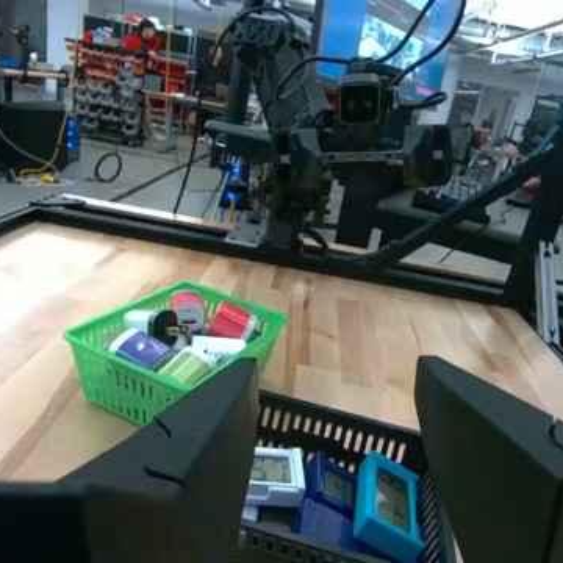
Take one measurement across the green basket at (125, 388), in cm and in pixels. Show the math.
True span ~ 16.5 cm
Edges: (82, 386), (267, 308)
Apparent span = sqrt((267 - 82)**2 + (386 - 308)**2) = 201 px
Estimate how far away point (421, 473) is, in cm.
31.4
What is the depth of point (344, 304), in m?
0.660
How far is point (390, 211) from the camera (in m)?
1.009
